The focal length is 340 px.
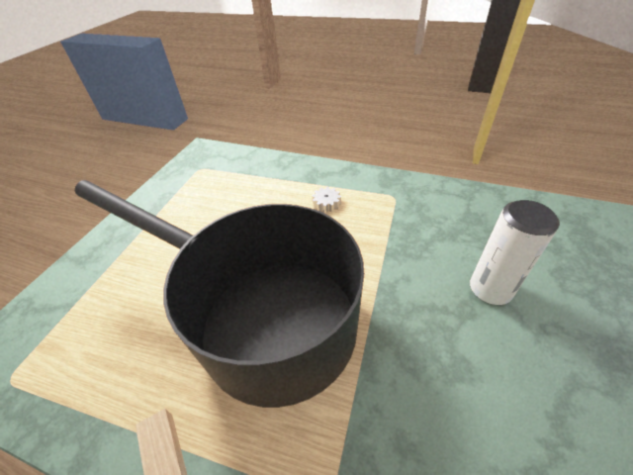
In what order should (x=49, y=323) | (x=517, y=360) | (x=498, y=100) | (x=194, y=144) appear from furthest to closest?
1. (x=498, y=100)
2. (x=194, y=144)
3. (x=49, y=323)
4. (x=517, y=360)

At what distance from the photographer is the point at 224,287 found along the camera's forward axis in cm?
45.3

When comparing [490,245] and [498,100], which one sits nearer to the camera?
[490,245]

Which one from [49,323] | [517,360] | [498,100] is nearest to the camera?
[517,360]

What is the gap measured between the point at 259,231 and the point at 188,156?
37.6cm

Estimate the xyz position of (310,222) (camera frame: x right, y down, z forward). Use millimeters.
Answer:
(-8, -19, 412)

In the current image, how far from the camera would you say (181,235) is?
0.38 metres

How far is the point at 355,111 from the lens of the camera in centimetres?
244.2

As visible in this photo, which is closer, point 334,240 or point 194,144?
point 334,240

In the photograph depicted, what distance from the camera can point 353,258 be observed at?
371 millimetres

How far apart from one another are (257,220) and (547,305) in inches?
14.92

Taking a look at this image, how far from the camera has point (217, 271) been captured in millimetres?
429

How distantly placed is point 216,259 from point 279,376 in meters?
0.18

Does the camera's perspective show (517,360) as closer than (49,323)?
Yes

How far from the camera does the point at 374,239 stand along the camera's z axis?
51.4cm

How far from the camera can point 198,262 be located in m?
0.39

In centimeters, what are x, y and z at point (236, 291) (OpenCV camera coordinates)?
(-10.8, 7.3, 45.6)

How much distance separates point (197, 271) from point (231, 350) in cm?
10.2

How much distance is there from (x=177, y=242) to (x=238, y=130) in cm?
213.9

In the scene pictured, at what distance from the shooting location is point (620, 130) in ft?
6.83

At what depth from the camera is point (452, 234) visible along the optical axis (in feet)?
1.69

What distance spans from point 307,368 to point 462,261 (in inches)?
11.44

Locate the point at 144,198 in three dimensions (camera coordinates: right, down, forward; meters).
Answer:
(-0.315, -0.072, 0.617)
